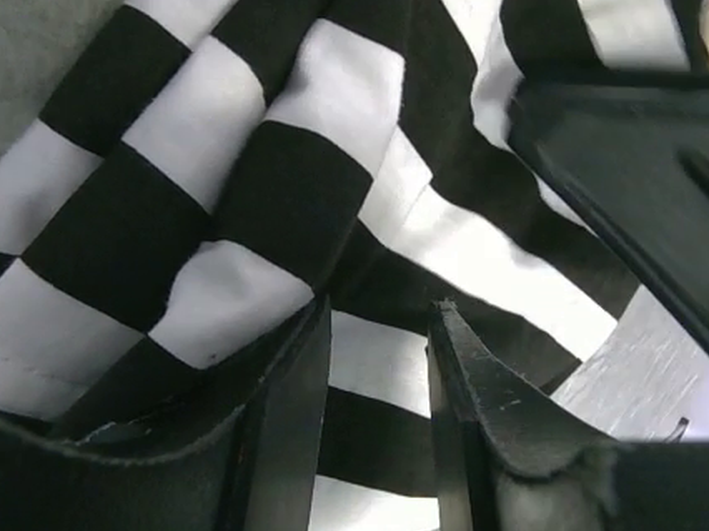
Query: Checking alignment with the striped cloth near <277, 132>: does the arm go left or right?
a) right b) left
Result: b)
